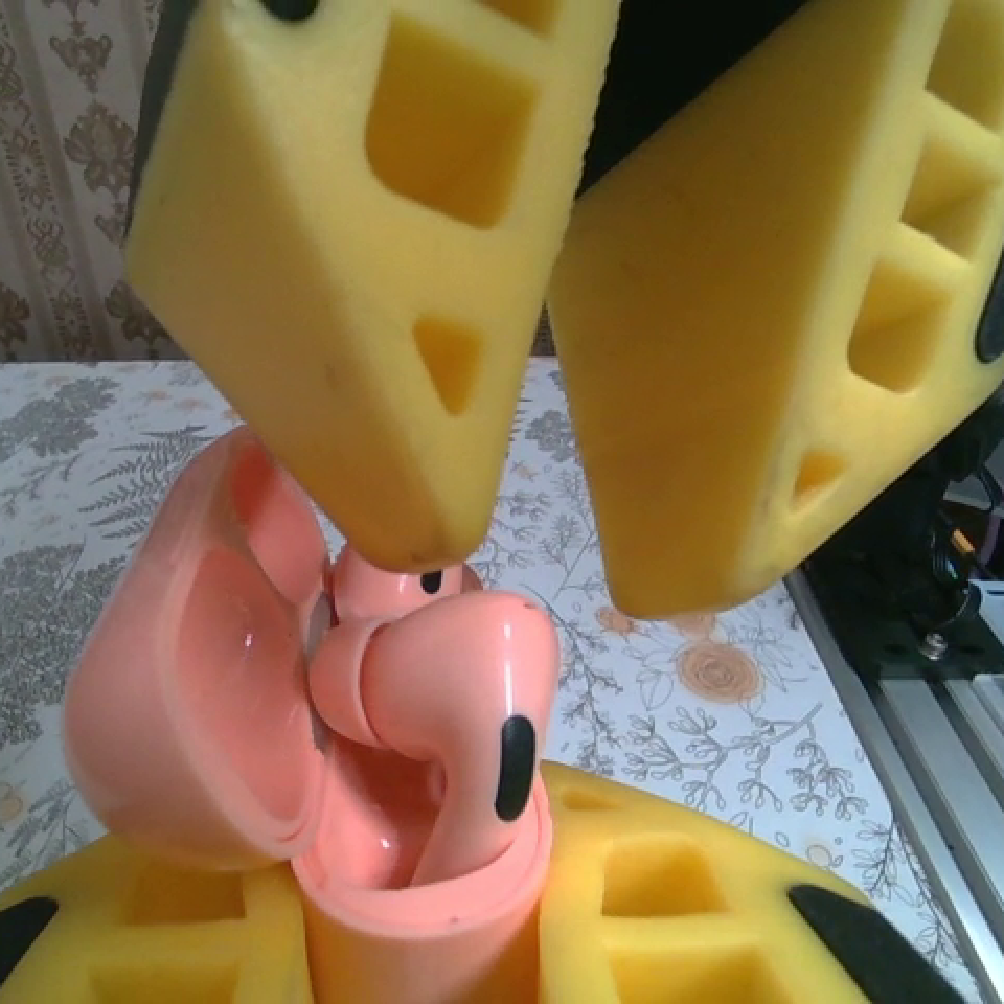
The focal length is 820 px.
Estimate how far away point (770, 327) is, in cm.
6.9
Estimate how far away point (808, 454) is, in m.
0.067
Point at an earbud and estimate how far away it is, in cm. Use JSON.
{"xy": [448, 685], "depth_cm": 6.4}
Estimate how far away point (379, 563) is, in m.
0.063
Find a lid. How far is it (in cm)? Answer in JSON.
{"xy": [197, 762], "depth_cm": 5.3}
